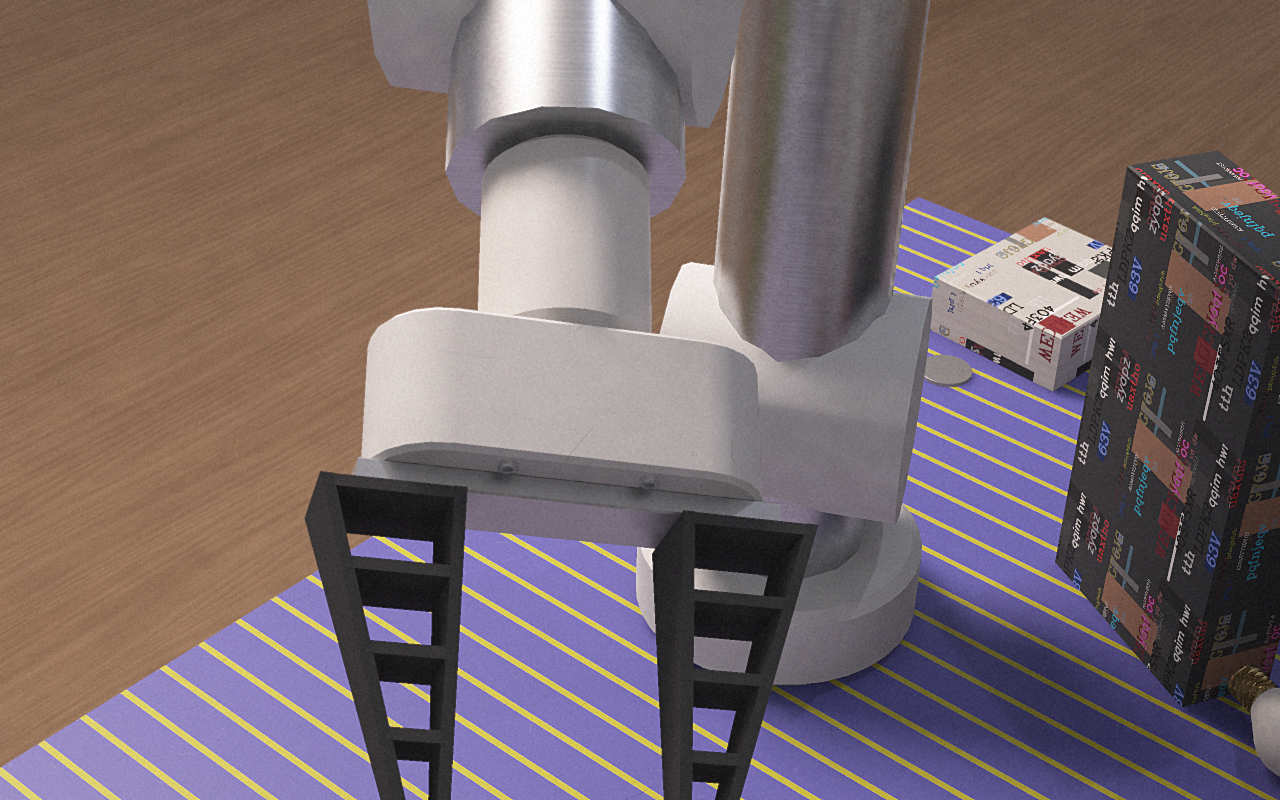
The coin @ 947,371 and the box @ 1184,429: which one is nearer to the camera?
The box.
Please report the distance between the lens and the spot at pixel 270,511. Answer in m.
Roughly 2.00 metres from the viewpoint.
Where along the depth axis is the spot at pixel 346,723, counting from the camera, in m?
Somewhere near 0.72 metres.
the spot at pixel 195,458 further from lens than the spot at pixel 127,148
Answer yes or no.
No.
